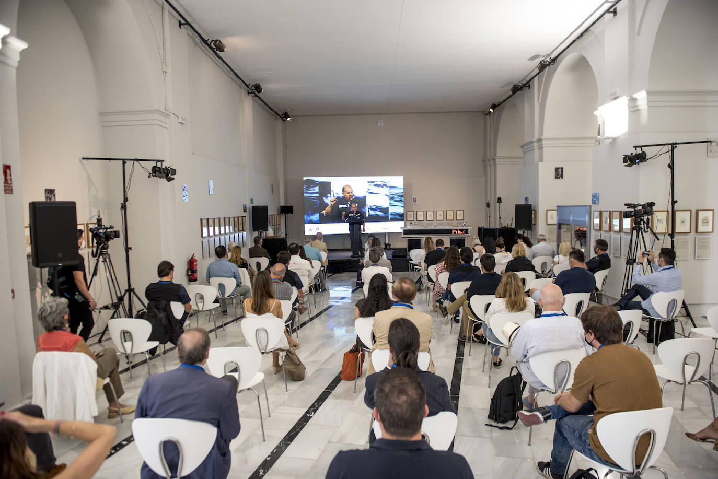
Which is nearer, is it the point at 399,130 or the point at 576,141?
the point at 576,141

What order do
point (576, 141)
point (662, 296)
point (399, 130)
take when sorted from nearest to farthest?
point (662, 296), point (576, 141), point (399, 130)

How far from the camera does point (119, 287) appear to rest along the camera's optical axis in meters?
6.41

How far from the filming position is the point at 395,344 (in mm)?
2543

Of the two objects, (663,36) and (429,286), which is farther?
(429,286)

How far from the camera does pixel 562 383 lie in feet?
10.8

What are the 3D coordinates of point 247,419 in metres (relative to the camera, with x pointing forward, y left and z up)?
(3.88, 0.98, -1.59)

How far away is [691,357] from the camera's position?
12.3ft

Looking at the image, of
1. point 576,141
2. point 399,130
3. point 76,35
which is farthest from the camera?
point 399,130

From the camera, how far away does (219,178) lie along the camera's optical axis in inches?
377

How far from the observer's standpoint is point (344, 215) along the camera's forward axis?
1548 cm

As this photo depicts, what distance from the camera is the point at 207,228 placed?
8758 millimetres

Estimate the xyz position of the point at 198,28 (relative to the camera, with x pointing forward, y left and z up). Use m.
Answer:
(7.99, 2.93, 3.84)

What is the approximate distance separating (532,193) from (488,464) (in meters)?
9.94

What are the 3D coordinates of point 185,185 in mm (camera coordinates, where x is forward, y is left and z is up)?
(7727, 3066, 950)

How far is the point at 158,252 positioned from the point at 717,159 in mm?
8864

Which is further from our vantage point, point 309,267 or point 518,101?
point 518,101

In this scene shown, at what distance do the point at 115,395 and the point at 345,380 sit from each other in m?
2.19

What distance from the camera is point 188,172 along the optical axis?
25.9 ft

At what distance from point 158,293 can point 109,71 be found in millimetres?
3862

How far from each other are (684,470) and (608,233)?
19.4 ft

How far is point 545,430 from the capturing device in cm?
357

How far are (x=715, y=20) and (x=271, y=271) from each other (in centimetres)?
754
